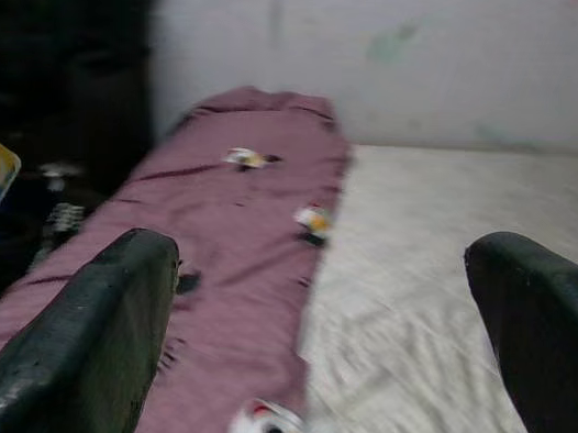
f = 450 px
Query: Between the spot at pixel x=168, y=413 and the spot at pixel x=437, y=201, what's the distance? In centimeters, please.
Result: approximately 69.8 cm
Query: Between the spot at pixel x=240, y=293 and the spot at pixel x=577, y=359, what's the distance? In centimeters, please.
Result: approximately 59.5 cm
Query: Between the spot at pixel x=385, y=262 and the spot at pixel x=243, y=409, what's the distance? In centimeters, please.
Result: approximately 37.8 cm
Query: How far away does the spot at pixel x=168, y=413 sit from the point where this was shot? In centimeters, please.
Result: approximately 47.2 cm
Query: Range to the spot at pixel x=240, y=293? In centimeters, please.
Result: approximately 64.4 cm
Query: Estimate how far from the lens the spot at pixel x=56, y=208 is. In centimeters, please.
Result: approximately 109.9 cm
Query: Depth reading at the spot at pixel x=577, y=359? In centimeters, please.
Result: approximately 6.6 cm
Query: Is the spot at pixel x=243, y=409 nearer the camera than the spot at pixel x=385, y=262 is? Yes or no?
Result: yes
